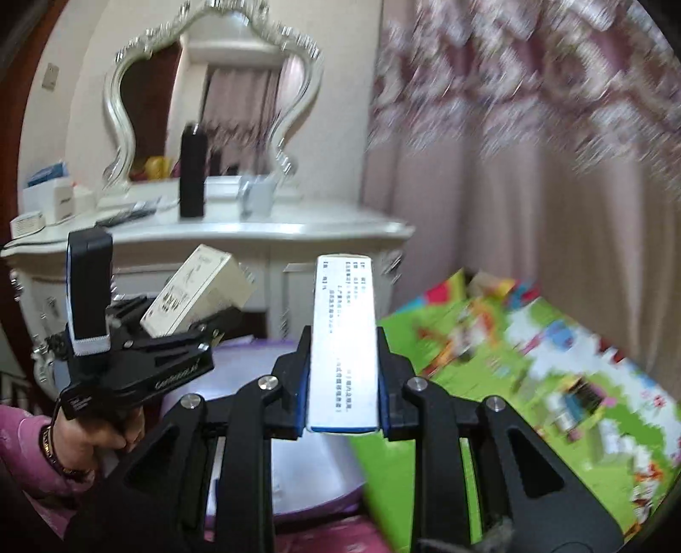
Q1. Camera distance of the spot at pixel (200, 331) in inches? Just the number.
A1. 6.5

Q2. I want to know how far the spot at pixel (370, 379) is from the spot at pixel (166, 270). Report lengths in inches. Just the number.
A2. 21.7

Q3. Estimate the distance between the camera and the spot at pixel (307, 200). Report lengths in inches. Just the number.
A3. 39.0

